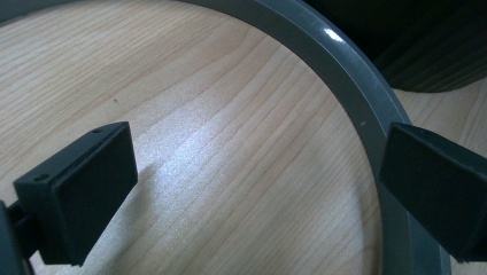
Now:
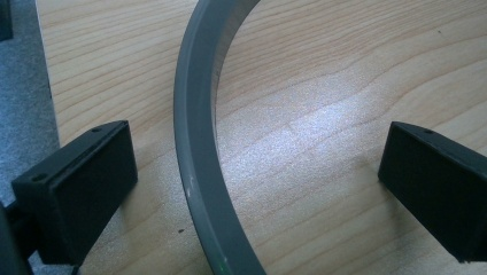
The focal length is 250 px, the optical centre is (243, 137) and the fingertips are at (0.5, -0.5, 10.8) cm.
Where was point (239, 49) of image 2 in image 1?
out of view
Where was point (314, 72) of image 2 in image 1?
out of view
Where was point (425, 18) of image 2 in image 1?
[101, 87]
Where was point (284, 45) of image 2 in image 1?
out of view
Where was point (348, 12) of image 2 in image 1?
[3, 104]
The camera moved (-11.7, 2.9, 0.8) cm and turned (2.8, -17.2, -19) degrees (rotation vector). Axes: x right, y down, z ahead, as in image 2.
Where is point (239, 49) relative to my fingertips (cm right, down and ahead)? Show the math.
Same point in image 1: out of view, so can't triangulate
Depth by eye ≈ 11.9 cm
Right of the camera = (x - centre x) * depth / focal length = (239 - 243) * 11.9 / 250 = -0.2 cm
Down from the camera = (y - centre y) * depth / focal length = (49 - 137) * 11.9 / 250 = -4.2 cm
Offset = (right, down, depth) - fingertips = (-0.2, -4.2, 11.9) - (0.5, -0.5, 10.8) = (-0.7, -3.7, 1.1) cm
Between the fingers? no
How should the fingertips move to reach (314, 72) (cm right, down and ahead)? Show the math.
Same point in image 1: out of view, so can't triangulate
Depth by eye ≈ 11.5 cm
Right of the camera = (x - centre x) * depth / focal length = (314 - 243) * 11.5 / 250 = 3.3 cm
Down from the camera = (y - centre y) * depth / focal length = (72 - 137) * 11.5 / 250 = -3.0 cm
Offset = (right, down, depth) - fingertips = (3.3, -3.0, 11.5) - (0.5, -0.5, 10.8) = (2.8, -2.5, 0.7) cm
Between the fingers? no
